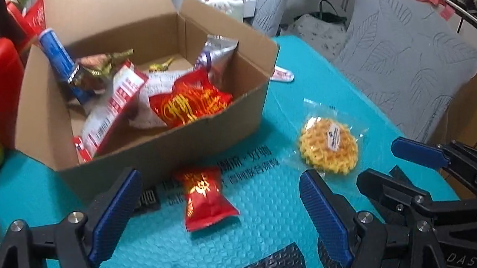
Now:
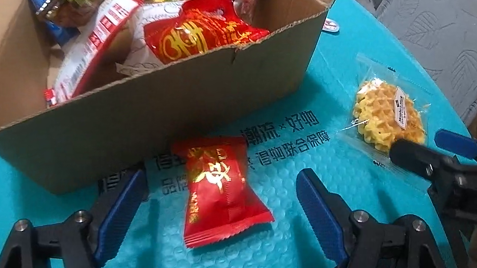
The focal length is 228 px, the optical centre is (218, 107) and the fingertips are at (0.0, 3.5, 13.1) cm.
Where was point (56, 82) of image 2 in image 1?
[83, 132]
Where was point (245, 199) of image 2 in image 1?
[220, 201]
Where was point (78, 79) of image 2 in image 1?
[104, 132]
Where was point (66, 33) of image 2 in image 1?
[86, 94]
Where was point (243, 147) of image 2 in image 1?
[218, 172]
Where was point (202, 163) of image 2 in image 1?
[193, 182]
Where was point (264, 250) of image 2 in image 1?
[236, 234]
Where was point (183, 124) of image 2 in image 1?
[180, 160]
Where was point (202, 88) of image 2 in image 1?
[190, 140]
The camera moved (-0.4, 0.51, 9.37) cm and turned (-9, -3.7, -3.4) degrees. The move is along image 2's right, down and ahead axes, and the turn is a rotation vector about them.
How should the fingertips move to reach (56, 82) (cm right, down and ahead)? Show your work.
Same point in image 1: (83, 132)
Lens distortion: too large to triangulate
Depth ≈ 17.9 cm
Right of the camera ≈ -15.7 cm
Down from the camera ≈ -2.5 cm
Offset = (right, down, depth) - fingertips = (-15.7, -2.5, 17.9) - (0.0, 3.5, 13.1) = (-15.7, -6.0, 4.8) cm
Would closing now pinch that exact spot? no
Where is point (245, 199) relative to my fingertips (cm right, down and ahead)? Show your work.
Same point in image 1: (220, 201)
Lens distortion: too large to triangulate
Depth ≈ 11.8 cm
Right of the camera ≈ 1.5 cm
Down from the camera ≈ 5.1 cm
Offset = (right, down, depth) - fingertips = (1.5, 5.1, 11.8) - (0.0, 3.5, 13.1) = (1.5, 1.6, -1.3) cm
Would closing now pinch that exact spot? maybe
